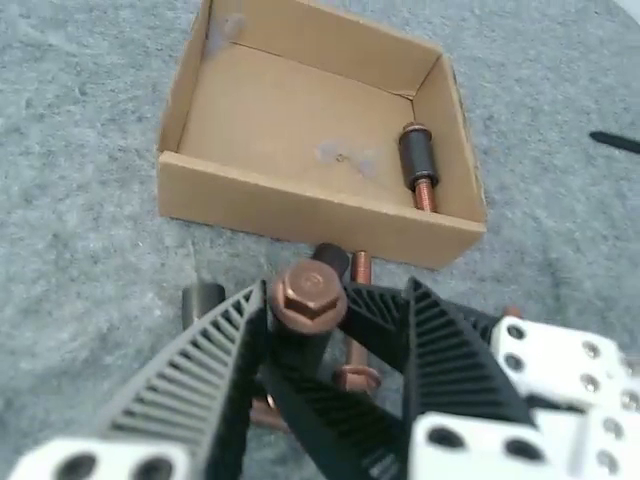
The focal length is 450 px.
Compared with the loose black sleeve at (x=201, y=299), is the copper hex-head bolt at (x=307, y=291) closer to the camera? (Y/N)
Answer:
Y
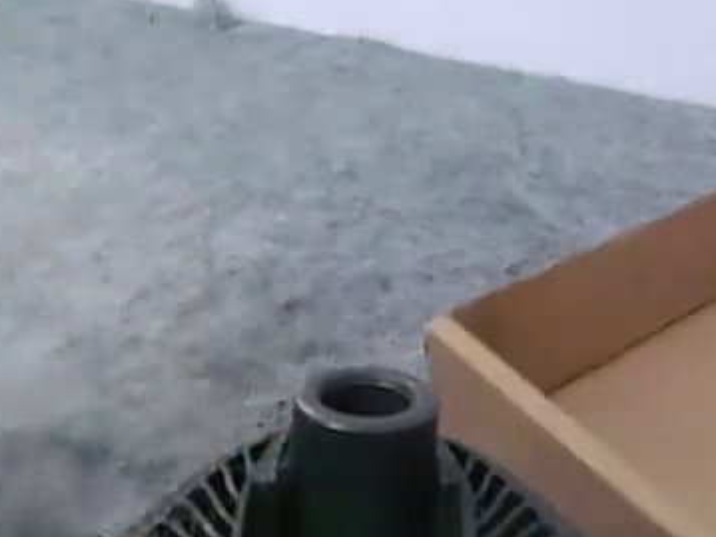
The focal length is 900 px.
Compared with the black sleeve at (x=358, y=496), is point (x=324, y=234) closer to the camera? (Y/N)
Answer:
N
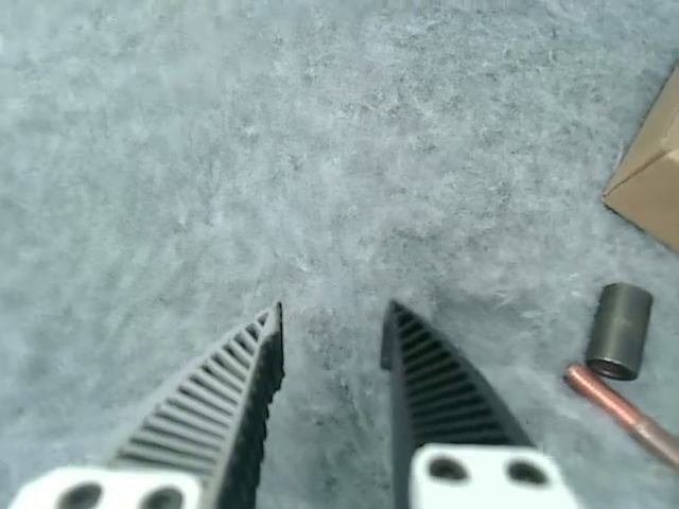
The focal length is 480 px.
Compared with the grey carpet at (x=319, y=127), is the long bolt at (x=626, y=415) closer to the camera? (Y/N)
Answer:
Y
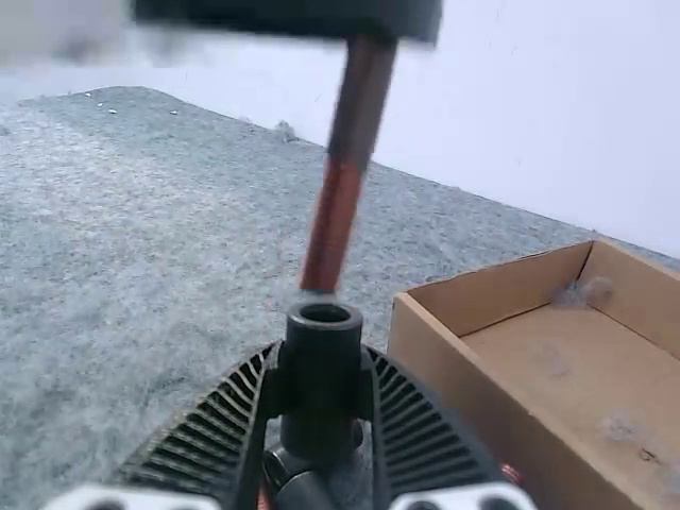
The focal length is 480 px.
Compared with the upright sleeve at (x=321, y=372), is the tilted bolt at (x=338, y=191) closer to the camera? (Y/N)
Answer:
Y
